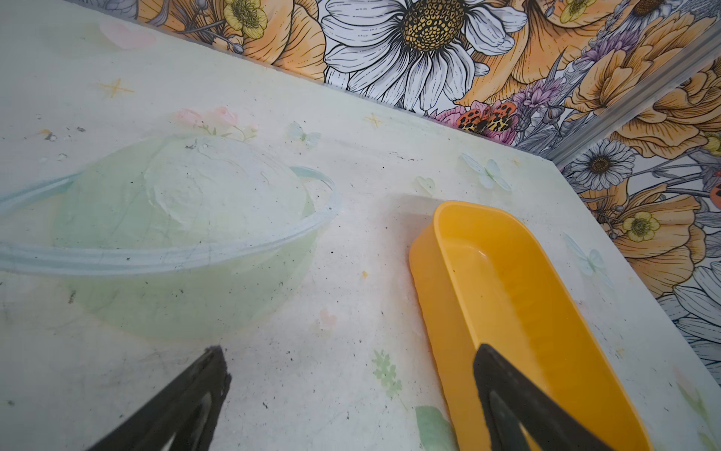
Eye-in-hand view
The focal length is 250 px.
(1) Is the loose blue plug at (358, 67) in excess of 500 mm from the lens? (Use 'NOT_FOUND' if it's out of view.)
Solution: NOT_FOUND
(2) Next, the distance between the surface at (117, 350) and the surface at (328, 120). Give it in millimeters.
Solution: 326
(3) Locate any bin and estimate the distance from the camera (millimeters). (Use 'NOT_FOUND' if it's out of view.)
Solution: (429, 281), 244 mm
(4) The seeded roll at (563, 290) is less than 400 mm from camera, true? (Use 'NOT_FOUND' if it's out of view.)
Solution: NOT_FOUND
